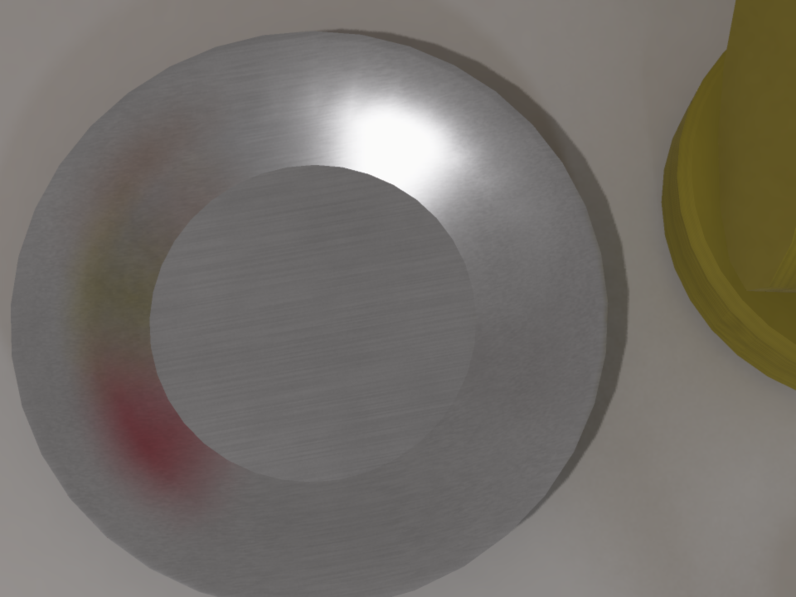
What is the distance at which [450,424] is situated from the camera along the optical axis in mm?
459

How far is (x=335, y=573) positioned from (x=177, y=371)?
90 mm

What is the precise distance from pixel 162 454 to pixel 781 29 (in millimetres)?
238

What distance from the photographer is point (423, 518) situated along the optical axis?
0.44 meters

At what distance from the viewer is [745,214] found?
41.2cm

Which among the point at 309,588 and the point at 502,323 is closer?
the point at 309,588

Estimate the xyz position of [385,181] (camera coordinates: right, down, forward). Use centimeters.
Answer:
(-0.4, -4.2, 48.3)

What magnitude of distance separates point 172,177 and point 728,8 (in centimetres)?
21.6

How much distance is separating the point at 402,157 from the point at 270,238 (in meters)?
0.06

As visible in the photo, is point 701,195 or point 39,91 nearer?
point 701,195

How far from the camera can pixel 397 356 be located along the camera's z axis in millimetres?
467

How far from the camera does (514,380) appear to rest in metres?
0.46

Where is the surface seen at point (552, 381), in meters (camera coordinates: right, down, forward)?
(0.052, 0.028, 0.451)

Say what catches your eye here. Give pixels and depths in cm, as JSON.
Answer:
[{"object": "plate", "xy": [308, 318], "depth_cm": 47.0}]

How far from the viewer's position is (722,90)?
1.470 feet

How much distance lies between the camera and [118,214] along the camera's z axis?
1.543ft

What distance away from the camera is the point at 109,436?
1.473 ft

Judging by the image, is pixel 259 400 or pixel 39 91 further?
pixel 39 91
